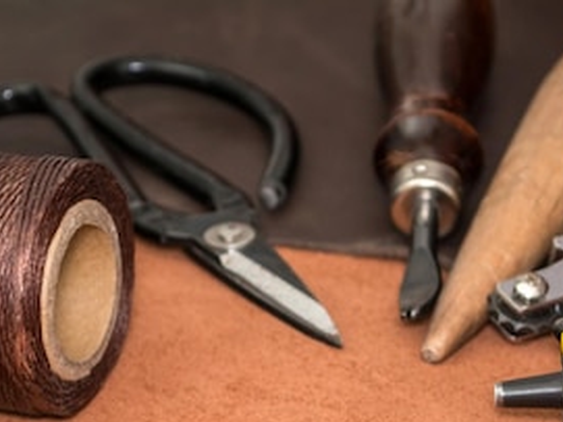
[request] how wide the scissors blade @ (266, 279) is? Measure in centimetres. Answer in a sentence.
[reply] The width across the scissors blade @ (266, 279) works out to 0.9 cm.
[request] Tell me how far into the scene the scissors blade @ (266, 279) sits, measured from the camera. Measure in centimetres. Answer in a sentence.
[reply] Relative to the camera, the scissors blade @ (266, 279) sits at a depth of 49.6 cm.
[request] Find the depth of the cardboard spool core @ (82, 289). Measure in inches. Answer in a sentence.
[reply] The camera is separated from the cardboard spool core @ (82, 289) by 19.0 in.
